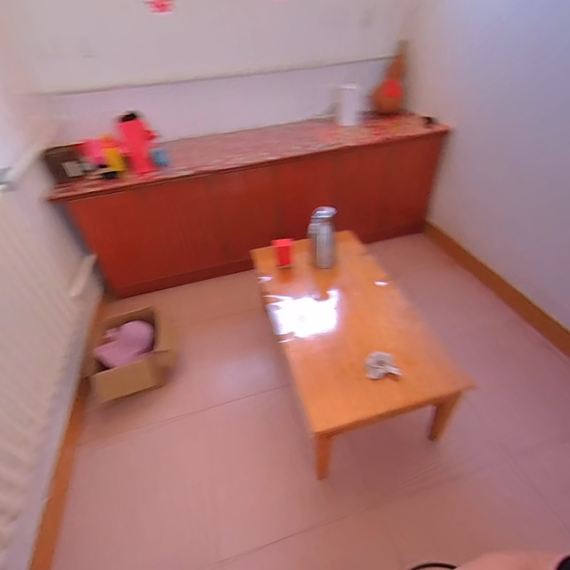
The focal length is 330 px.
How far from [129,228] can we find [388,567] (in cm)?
210.0

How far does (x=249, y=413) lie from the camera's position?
1394 millimetres

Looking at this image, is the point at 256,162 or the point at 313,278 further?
the point at 256,162

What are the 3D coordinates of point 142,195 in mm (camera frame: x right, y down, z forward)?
(-869, -543, 1979)

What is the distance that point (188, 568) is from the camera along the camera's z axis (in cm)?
117.5

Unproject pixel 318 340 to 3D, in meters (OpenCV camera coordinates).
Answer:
(0.134, 0.223, 1.314)

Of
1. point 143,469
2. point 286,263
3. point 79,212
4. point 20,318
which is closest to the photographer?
point 20,318

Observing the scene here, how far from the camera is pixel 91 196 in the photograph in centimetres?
191.0

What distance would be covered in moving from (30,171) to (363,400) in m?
1.951

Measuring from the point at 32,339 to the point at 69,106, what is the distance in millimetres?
1779

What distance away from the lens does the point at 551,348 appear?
1.894m

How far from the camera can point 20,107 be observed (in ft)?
6.680

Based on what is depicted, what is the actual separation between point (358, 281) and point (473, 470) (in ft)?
3.036

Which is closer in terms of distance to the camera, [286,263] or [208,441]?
[208,441]

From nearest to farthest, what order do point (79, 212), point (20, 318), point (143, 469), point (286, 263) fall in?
1. point (20, 318)
2. point (143, 469)
3. point (286, 263)
4. point (79, 212)

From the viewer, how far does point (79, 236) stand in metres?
1.938

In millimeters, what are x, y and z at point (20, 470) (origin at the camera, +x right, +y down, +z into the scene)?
(-841, 591, 1033)

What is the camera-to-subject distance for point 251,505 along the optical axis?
1256mm

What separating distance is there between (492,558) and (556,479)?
1386 millimetres

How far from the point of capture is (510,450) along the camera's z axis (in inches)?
53.41

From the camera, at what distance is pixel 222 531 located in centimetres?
123.1

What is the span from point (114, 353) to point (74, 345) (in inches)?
7.02
